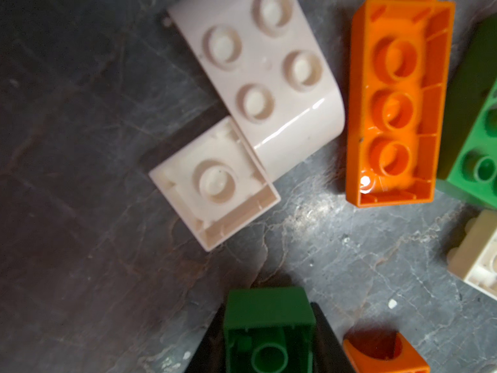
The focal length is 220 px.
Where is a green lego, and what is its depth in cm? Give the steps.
Location: (269, 322)
Endpoints: (224, 337), (312, 337)
Size in the image = 312 - 224 = 88 px
Real size ~ 3.1 cm
Distance from the camera = focal length * real size / size in the image = 220 * 3.1 / 88 = 7.8 cm
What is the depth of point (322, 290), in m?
0.102
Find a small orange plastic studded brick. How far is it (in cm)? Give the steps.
Location: (400, 46)
Endpoints: (349, 101), (443, 106)
Size in the image = sqrt((443 - 349)**2 + (106 - 101)**2) = 94 px
Real size ~ 3.3 cm
Distance from the camera = focal length * real size / size in the image = 220 * 3.3 / 94 = 7.7 cm
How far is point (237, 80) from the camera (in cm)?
6.2
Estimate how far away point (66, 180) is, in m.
0.079
